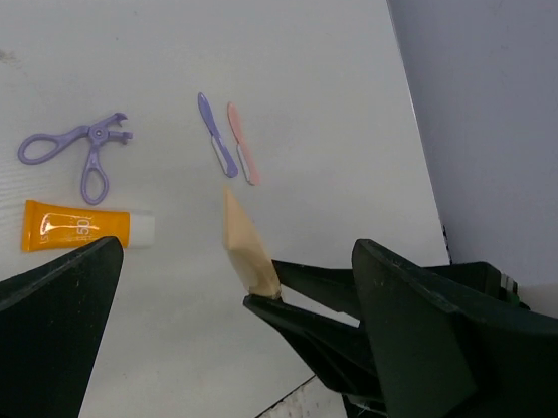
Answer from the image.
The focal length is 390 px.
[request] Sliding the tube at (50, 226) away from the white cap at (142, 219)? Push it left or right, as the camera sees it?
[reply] Left.
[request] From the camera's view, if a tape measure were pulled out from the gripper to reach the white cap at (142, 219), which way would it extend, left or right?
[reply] Left.
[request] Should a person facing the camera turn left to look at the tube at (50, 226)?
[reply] No.
